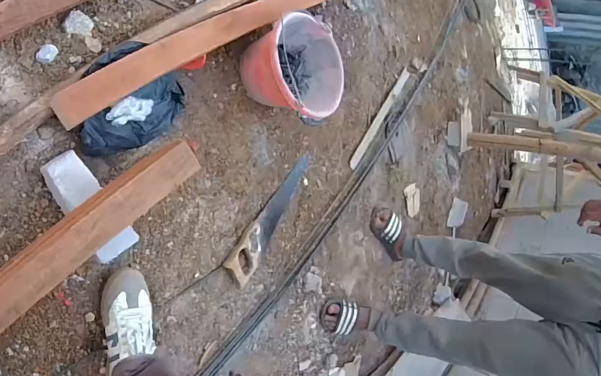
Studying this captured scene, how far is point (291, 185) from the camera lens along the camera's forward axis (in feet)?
3.562

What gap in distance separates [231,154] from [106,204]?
399 mm

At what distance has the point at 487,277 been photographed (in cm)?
114.4

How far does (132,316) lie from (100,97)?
415 millimetres

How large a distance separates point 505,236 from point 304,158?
240.7 centimetres

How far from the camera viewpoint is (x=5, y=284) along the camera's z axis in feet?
1.435

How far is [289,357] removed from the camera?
1.193 metres

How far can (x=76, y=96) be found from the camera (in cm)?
53.7

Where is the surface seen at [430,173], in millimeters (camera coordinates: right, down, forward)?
(639, -88, 1876)

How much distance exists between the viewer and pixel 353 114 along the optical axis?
1.325m

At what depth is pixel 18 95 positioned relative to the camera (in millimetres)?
540

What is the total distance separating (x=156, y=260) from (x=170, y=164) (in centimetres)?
26.8

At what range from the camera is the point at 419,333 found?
46.58 inches

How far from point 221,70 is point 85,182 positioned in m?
0.431

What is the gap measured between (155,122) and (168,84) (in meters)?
0.076

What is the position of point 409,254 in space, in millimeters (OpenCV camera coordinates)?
(428, 233, 1496)

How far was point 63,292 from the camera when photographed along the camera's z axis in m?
0.632

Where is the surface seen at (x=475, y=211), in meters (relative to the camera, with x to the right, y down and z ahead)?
(1.212, 0.107, 2.546)

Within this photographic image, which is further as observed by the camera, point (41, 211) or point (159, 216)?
point (159, 216)
